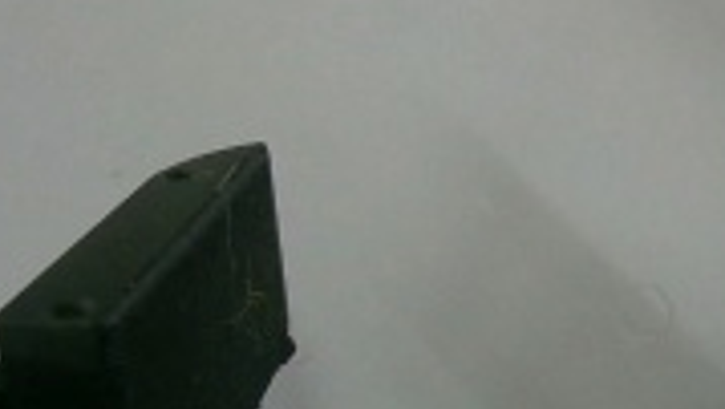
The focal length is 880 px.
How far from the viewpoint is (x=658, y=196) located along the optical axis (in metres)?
0.121

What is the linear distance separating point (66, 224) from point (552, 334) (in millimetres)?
86

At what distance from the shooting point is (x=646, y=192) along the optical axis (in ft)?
0.401

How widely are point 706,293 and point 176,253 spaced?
6.9 centimetres

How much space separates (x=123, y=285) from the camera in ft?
0.252

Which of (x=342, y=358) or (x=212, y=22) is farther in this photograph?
(x=212, y=22)

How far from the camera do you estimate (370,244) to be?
5.35 inches

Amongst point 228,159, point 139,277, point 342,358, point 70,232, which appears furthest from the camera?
point 70,232

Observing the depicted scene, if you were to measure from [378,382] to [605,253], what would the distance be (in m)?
0.037

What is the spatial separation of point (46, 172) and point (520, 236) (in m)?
0.087

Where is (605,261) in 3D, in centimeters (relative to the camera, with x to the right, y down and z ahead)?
(3.4, 0.8, 12.0)

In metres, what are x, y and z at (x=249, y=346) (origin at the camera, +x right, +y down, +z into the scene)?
(-0.011, 0.015, 0.097)

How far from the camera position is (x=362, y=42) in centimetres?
15.4

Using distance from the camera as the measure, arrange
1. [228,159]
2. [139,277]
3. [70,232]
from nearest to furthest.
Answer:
[139,277], [228,159], [70,232]

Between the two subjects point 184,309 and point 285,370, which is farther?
point 285,370

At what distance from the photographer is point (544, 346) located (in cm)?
11.8

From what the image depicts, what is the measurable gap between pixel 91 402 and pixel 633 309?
0.071 m

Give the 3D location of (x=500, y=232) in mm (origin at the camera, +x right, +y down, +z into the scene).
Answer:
(20, 4, 128)

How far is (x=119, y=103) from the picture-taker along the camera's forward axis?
0.551ft

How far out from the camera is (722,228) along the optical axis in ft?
0.379

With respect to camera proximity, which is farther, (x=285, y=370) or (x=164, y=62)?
(x=164, y=62)

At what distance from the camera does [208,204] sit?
90 mm
